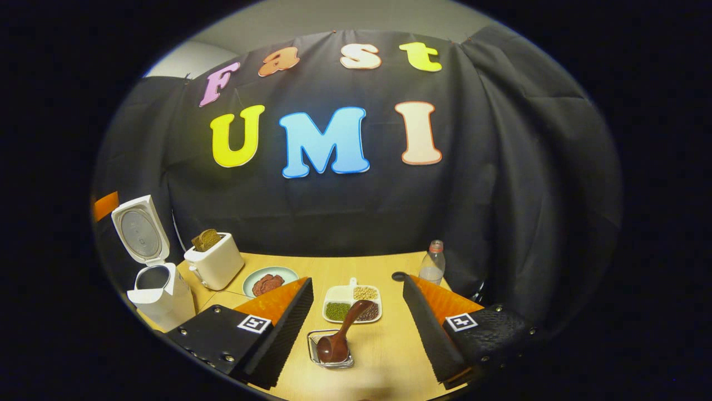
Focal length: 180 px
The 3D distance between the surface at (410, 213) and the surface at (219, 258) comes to 76.0cm.
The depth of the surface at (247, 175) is 66.2cm.
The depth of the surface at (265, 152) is 64.5cm.
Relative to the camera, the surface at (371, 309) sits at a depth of 39.1cm.
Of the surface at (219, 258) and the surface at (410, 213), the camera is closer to the surface at (219, 258).
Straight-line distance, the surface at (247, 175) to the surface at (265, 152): 14.0cm.
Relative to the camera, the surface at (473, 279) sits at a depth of 64.3cm.
